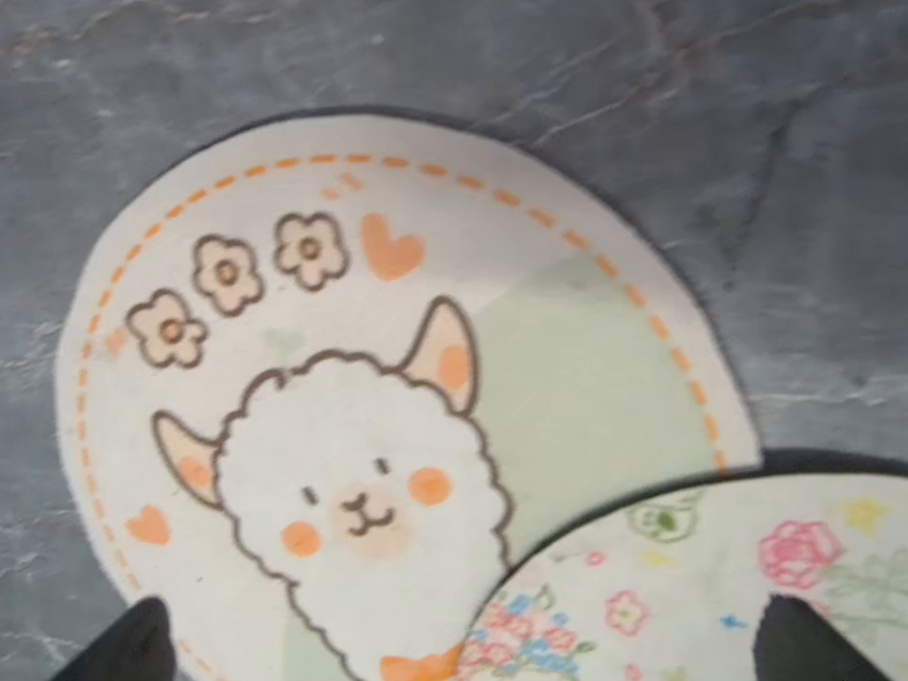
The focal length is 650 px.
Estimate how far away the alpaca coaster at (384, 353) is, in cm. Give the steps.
Physical span: about 12.2 cm
Edges: (136, 201), (523, 555)
Span in pixels = sqrt((523 - 136)^2 + (555 - 201)^2) = 524 px
Depth = focal length * physical span / span in pixels = 650 * 12.2 / 524 = 15.1 cm
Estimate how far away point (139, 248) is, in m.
0.157
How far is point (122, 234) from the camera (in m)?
0.157
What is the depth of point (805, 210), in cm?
12.3
